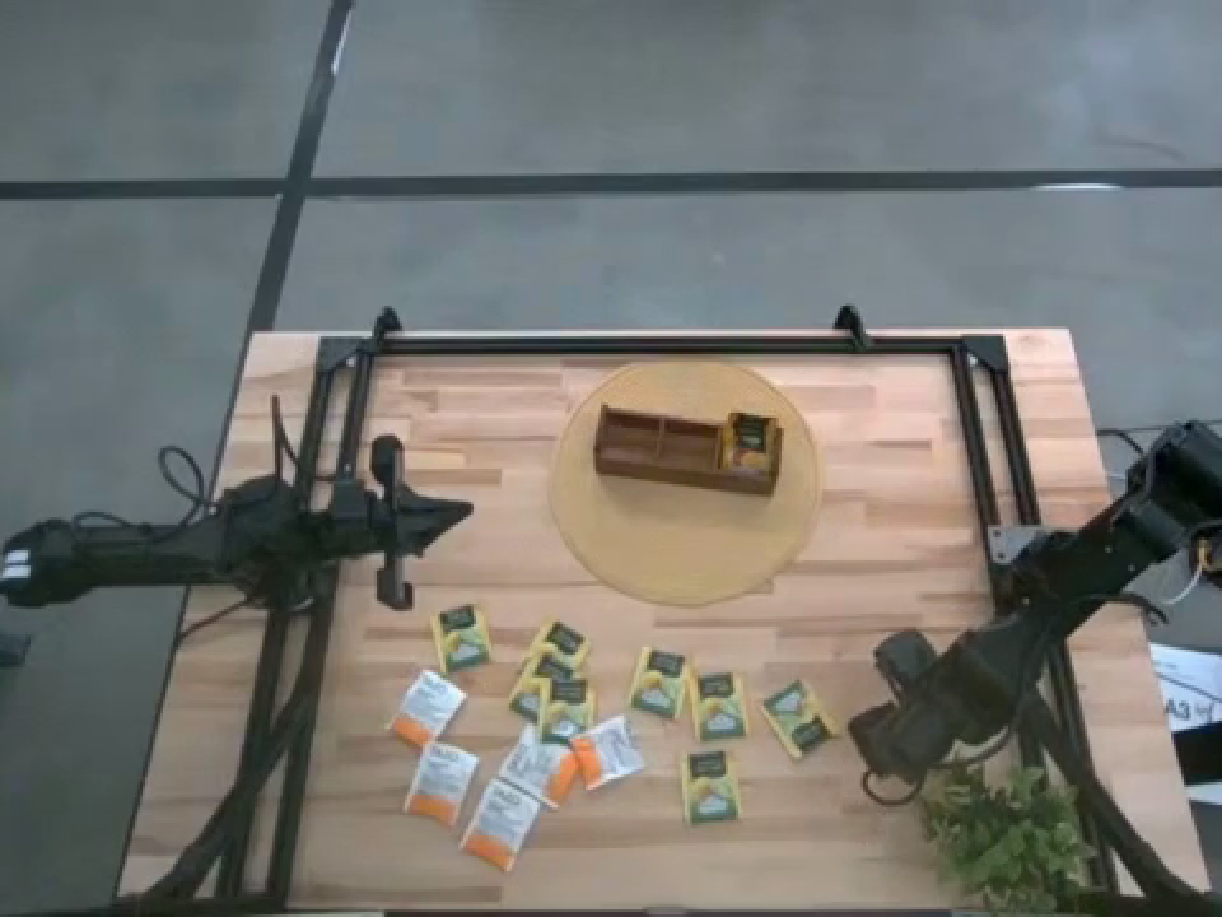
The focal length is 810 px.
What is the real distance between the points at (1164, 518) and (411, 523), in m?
0.688
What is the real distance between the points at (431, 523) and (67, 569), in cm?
38.1
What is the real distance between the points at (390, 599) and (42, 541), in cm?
37.1
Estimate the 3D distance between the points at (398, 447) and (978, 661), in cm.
62.4
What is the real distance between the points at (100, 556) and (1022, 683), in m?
0.900
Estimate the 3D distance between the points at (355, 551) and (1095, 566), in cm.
70.2
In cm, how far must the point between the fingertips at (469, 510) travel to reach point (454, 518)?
1.8
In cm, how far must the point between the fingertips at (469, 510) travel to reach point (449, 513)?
2.2
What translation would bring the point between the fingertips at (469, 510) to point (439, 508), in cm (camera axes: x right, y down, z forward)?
-3.1, -0.3, -0.7
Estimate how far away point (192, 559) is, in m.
0.842
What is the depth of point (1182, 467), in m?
0.677
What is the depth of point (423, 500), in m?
0.860
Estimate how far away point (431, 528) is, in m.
0.862
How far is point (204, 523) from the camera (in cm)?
85.8
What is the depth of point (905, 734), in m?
0.753
